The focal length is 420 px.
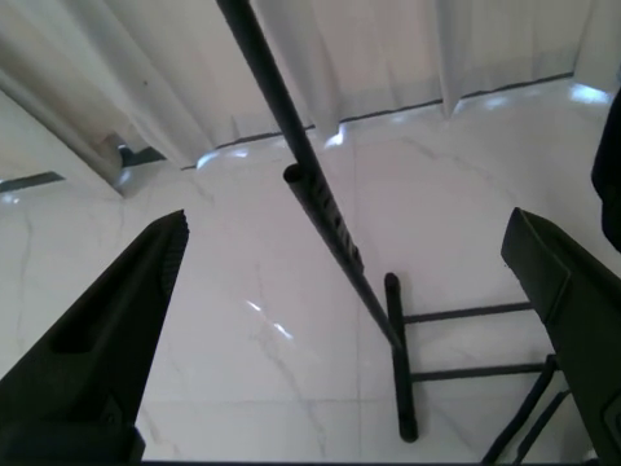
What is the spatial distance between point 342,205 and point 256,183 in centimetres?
33.2

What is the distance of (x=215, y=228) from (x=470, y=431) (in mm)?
953

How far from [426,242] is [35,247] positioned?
1.482 metres

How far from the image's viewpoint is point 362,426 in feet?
3.258

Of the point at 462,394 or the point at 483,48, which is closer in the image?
the point at 462,394

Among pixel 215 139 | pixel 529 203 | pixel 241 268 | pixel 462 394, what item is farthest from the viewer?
pixel 215 139

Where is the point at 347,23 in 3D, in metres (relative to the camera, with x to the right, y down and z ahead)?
(0.102, -0.573, 1.149)

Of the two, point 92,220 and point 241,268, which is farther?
point 92,220

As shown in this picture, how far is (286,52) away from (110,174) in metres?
0.869

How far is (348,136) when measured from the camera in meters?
1.431

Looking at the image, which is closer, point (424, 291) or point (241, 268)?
point (424, 291)

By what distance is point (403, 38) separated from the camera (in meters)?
1.184

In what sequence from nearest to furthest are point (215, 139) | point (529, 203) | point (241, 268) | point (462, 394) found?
point (462, 394), point (529, 203), point (241, 268), point (215, 139)

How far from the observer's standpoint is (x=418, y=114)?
1.384 metres

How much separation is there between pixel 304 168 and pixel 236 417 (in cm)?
87.3

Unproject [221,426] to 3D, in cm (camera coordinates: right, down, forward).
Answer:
(-23.0, 50.6, 109.4)

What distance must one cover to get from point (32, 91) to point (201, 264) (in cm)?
75.2

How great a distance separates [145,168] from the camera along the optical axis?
1657 mm

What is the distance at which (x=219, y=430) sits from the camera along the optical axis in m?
1.092

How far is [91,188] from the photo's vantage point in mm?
1599

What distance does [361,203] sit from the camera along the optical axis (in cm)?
129.9

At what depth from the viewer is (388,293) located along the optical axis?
3.616ft

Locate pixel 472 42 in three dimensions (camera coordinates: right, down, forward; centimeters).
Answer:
(46.3, -54.4, 118.8)
